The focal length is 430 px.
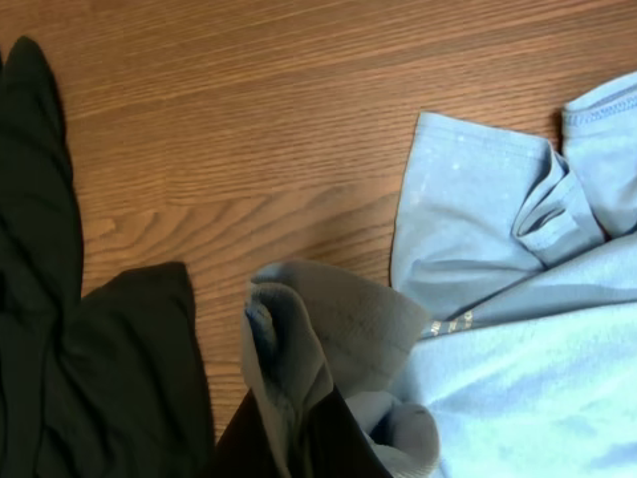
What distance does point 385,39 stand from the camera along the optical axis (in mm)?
320

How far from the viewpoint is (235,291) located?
33.3 cm

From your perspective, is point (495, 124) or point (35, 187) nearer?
point (495, 124)

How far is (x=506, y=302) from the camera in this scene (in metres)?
0.28

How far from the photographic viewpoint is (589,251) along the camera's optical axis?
0.897 ft

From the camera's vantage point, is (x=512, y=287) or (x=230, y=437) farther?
(x=512, y=287)

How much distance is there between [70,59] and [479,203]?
1.150ft

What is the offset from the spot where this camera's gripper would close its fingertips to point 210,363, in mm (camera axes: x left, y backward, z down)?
(79, -240, 64)

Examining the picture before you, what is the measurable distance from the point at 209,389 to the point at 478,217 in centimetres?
24.1

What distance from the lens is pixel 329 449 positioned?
6.2 cm

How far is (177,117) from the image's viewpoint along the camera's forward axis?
0.34 meters

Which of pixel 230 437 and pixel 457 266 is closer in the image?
pixel 230 437

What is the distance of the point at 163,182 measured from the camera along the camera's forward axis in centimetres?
34.1

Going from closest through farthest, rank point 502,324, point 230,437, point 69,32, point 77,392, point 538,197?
point 230,437
point 502,324
point 538,197
point 77,392
point 69,32

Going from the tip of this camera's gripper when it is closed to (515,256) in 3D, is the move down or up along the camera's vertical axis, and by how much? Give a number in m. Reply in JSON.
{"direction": "up", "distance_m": 0.022}

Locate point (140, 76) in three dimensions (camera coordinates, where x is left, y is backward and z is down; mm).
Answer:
(146, -345, -133)

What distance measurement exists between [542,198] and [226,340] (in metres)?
0.25

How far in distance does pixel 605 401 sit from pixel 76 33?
47.4 centimetres

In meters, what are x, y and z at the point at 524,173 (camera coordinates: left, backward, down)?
(-0.143, -0.306, -0.046)

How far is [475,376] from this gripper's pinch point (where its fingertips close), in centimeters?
21.8

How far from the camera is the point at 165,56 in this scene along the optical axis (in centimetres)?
34.2

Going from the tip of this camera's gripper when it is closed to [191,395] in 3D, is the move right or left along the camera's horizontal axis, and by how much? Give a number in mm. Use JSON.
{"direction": "left", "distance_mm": 92}

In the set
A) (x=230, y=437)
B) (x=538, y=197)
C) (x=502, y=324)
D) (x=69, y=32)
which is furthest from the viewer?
(x=69, y=32)

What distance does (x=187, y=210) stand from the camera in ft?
1.11

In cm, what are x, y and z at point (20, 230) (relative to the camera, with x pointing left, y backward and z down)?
(24.5, -33.9, -0.7)

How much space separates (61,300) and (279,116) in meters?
0.23

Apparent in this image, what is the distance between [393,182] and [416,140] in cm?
3.4
